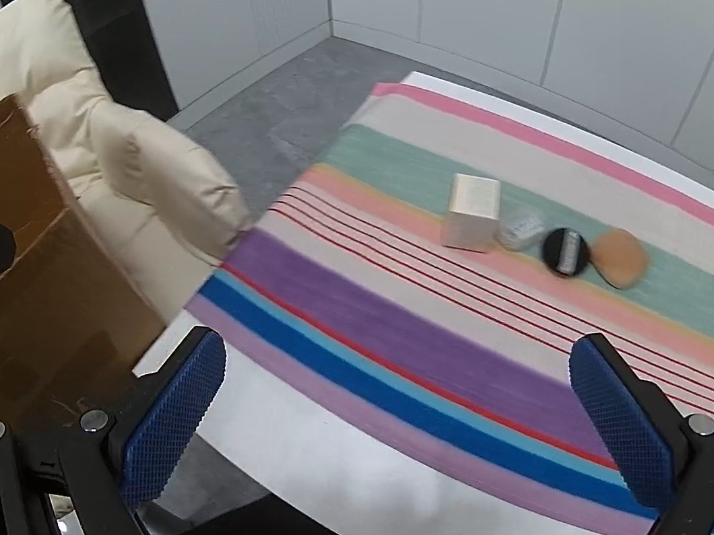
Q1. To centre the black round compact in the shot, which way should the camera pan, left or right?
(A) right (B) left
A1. (A) right

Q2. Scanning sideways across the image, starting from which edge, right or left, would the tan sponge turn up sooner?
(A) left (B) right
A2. (B) right

